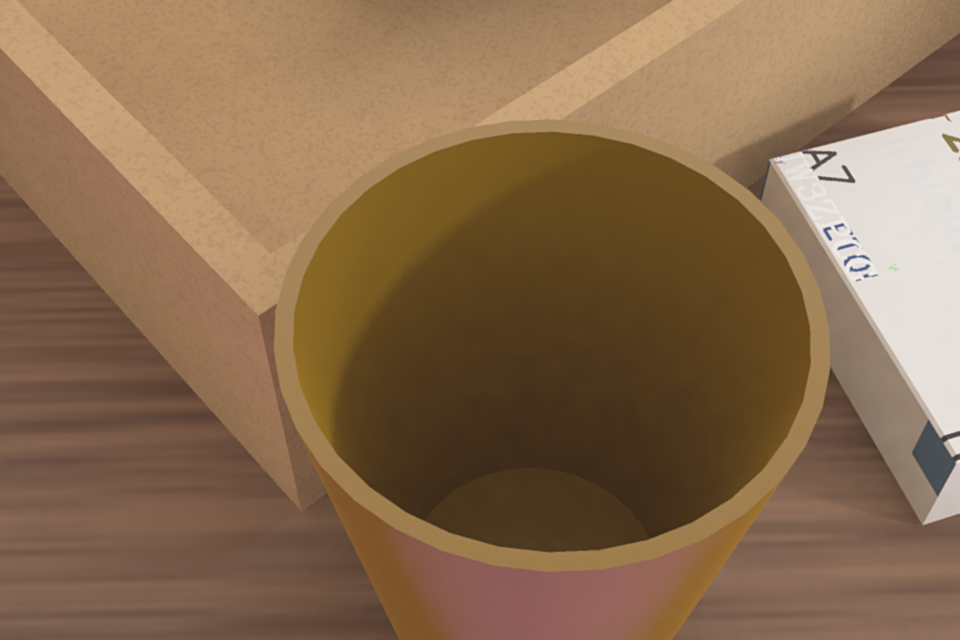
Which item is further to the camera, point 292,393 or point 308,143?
point 308,143

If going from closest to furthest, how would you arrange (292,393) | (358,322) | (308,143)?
(292,393)
(358,322)
(308,143)

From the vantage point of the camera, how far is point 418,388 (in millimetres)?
279

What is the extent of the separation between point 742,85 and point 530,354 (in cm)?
9.2

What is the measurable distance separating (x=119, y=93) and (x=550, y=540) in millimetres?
183

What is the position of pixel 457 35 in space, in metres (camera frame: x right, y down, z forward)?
(-0.007, -0.083, 0.400)

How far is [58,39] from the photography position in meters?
0.399

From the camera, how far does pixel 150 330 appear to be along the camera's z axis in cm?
33.2

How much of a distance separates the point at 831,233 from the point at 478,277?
100 millimetres

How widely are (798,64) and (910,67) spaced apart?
70mm

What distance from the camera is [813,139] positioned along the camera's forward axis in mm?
380

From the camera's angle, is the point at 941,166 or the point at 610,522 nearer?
the point at 610,522

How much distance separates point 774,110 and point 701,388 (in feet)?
0.370

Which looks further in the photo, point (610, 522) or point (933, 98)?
point (933, 98)

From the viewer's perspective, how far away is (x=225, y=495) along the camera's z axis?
0.314m

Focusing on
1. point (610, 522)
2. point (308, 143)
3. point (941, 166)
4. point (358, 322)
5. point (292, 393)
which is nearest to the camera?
point (292, 393)

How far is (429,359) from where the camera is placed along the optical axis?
0.276 m

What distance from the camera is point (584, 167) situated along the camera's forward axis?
249 millimetres

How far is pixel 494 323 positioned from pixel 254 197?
0.365ft

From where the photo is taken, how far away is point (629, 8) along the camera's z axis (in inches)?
16.03

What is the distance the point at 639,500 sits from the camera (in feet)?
0.990

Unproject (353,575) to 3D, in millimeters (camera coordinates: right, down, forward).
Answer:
(-28, 56, 302)

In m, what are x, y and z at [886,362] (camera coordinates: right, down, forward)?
(0.090, 0.009, 0.305)
